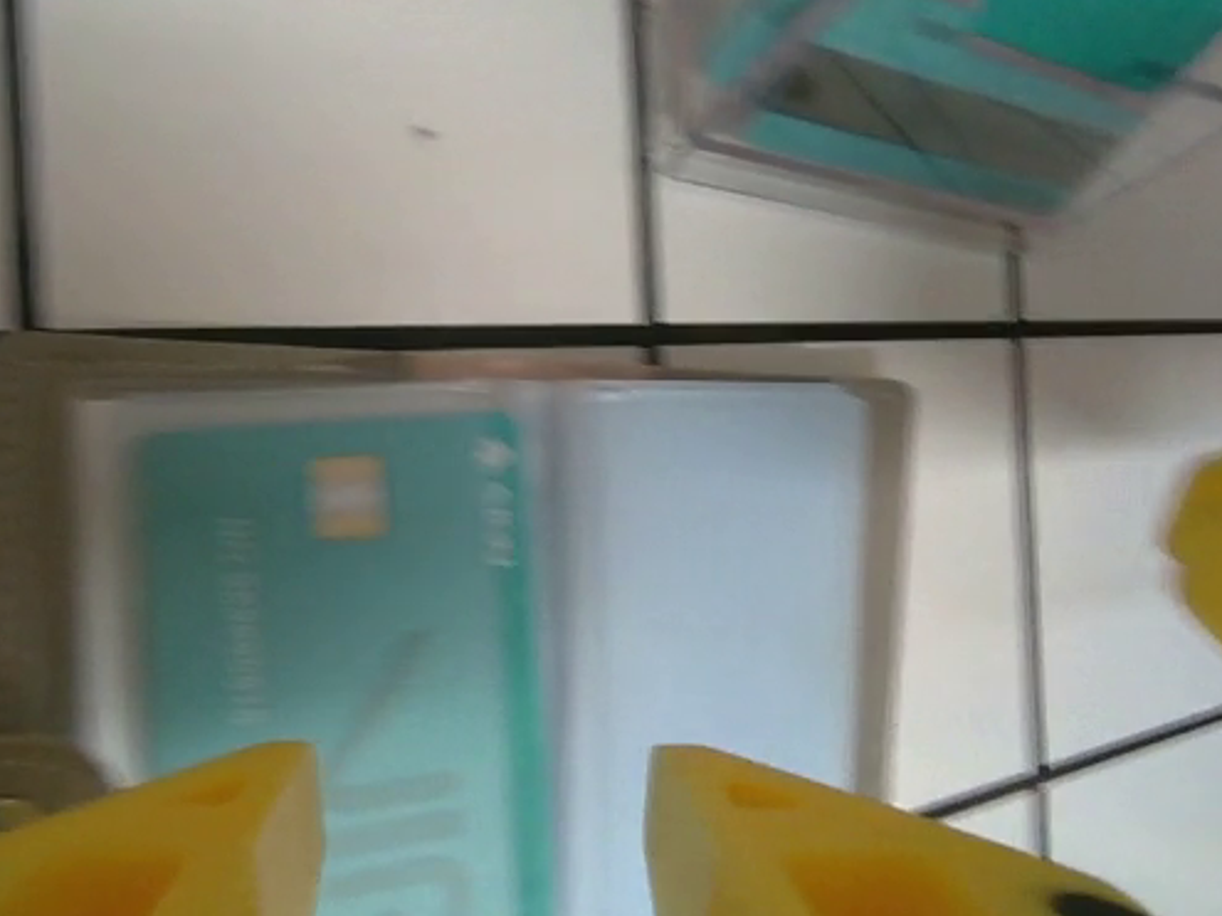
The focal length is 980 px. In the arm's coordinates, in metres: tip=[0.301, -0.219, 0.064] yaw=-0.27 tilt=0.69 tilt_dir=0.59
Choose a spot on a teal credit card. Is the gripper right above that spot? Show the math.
Teal credit card: at (341, 625)
Going straight down, the gripper lands at: (322, 693)
Gap right in the image ≈ 0.003 m
Gap up in the image ≈ 0.009 m
Image right, in the arm's axes = (cos(yaw), sin(yaw)) = (cos(-0.27), sin(-0.27)) = (0.964, -0.267)
Image up, in the arm's axes = (-sin(yaw), cos(yaw)) = (0.267, 0.964)
Move = gap right × image right + gap up × image up = 0.003 × (0.964, -0.267) + 0.009 × (0.267, 0.964) = (0.005, 0.008) m
Goal = tip + move = (0.301, -0.219) + (0.005, 0.008) = (0.306, -0.211) m
Length of the move = √(0.005² + 0.008²) = 0.009 m
Lined up (within 0.02 m)? 0.009 < 0.02, so yes
